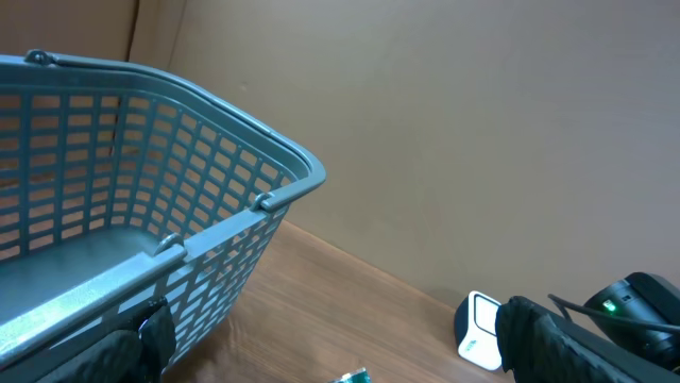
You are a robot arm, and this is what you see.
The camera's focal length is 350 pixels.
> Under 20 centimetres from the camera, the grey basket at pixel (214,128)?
No.
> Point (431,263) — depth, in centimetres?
Maybe 78.5 centimetres.
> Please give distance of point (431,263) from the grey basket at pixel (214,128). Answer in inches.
Somewhere around 21.7 inches.
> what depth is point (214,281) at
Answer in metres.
About 0.315 metres from the camera.
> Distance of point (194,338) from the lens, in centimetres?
It's roughly 39.5 centimetres from the lens.
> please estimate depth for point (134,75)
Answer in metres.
Approximately 0.444 metres.
